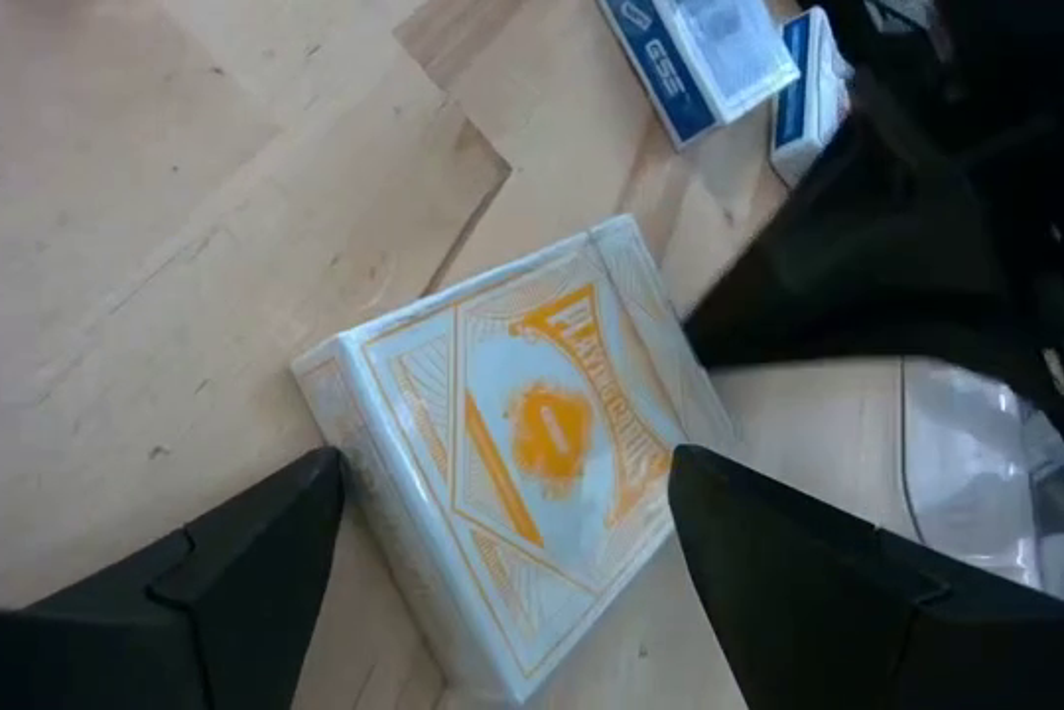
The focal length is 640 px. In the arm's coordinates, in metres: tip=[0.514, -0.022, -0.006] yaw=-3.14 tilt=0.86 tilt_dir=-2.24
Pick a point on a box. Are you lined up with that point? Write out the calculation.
Box: at (534, 444)
Spot straight below the gripper: (510, 472)
Offset right in the picture ≈ 0.006 m
Offset up in the picture ≈ 0.006 m
Picture right, in the arm's axes = (cos(yaw), sin(yaw)) = (cos(-3.14), sin(-3.14)) = (-1.000, -0.002)
Picture up, in the arm's axes = (-sin(yaw), cos(yaw)) = (0.002, -1.000)
Move = offset right × picture right + offset up × picture up = 0.006 × (-1.000, -0.002) + 0.006 × (0.002, -1.000) = (-0.006, -0.006) m
New position = tip + move = (0.514, -0.022) + (-0.006, -0.006) = (0.508, -0.028) m
Length of the move = √((-0.006)² + (-0.006)²) = 0.008 m
Lined up (within 0.02 m)? 0.008 < 0.02, so yes
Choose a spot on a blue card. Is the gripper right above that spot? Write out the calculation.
Blue card: at (712, 58)
Spot straight below the gripper: (510, 472)
Offset right in the picture ≈ 0.088 m
Offset up in the picture ≈ 0.134 m
Picture right, in the arm's axes = (cos(yaw), sin(yaw)) = (cos(-3.14), sin(-3.14)) = (-1.000, -0.002)
Picture up, in the arm's axes = (-sin(yaw), cos(yaw)) = (0.002, -1.000)
Move = offset right × picture right + offset up × picture up = 0.088 × (-1.000, -0.002) + 0.134 × (0.002, -1.000) = (-0.088, -0.134) m
New position = tip + move = (0.514, -0.022) + (-0.088, -0.134) = (0.426, -0.156) m
Length of the move = √((-0.088)² + (-0.134)²) = 0.160 m
Lined up (within 0.02 m)? 0.160 ≥ 0.02, so no
